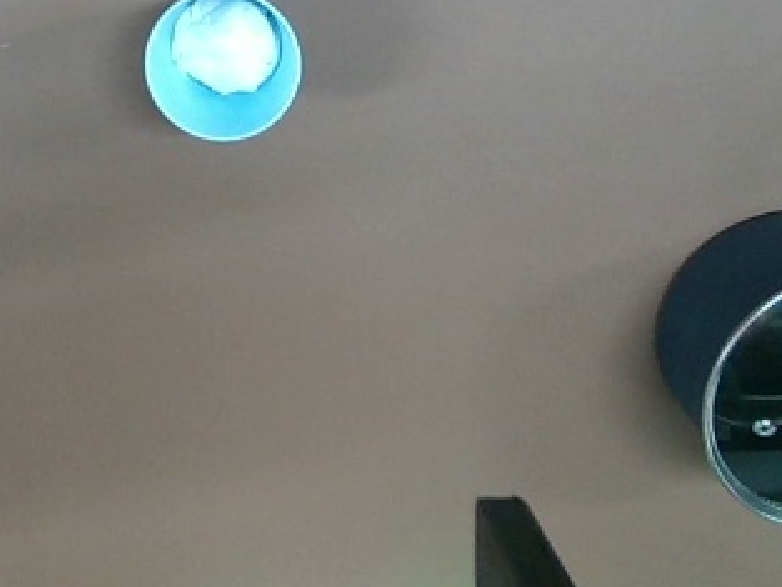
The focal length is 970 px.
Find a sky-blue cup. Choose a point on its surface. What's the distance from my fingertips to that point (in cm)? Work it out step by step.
Where the fingertips would meet: at (194, 513), depth ≈ 16.4 cm
Sky-blue cup: at (206, 113), depth ≈ 54.4 cm
Forward = object depth − fingertip depth = 54.4 − 16.4 = 38.0 cm
Right of the fingertips ≈ -1.8 cm
Down from the fingertips ≈ -8.6 cm
Straight-line distance = √(forward² + right² + down²) = √(38.0² + (-1.8)² + (-8.6)²) = 39.0 cm
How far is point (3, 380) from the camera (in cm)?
62.1
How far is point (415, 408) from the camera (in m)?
0.629
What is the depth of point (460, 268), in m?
0.598
